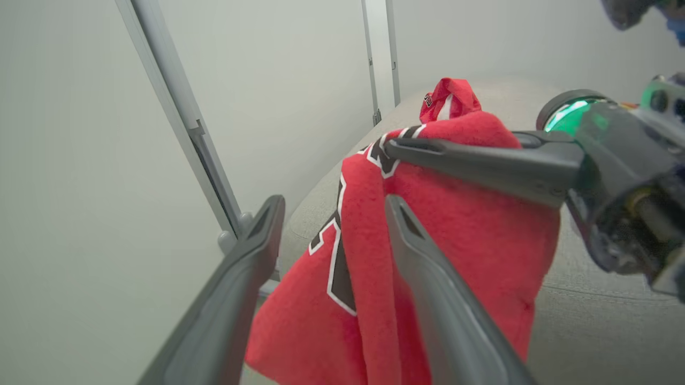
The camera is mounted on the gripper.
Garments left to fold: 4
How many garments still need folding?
There are 4 garments left to fold.

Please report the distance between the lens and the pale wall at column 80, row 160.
38.2 cm

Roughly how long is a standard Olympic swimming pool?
50 metres

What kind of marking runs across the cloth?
It has a dark, angular stripe edged with white lines.

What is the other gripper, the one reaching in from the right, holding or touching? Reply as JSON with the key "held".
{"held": "red cloth"}

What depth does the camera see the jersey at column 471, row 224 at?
13.8 cm

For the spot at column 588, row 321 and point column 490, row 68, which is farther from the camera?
point column 490, row 68

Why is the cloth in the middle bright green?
It isn't green; it's red.

